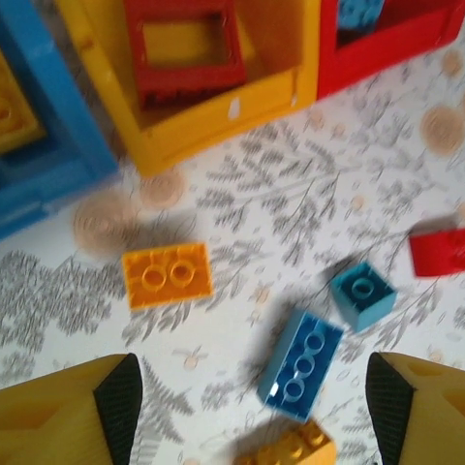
How wide does the long blue plastic brick at column 301, row 363 measure? Measure in meters.
0.036 m

Need to know the nearer one: the orange flat brick at column 166, row 274 or the floral-patterned tabletop at column 340, row 184.
The orange flat brick

The red brick at column 448, row 252 or the blue bin at column 69, row 107: which one is nearer the camera?
The blue bin

How long is the orange flat brick at column 166, row 274, measured along its longest visible side? Measure in meters.
0.048 m

I need the width of the orange flat brick at column 166, row 274. Measure in meters.
0.032 m

how long the long blue plastic brick at column 301, row 363 in real life
Measure in meters.
0.061 m

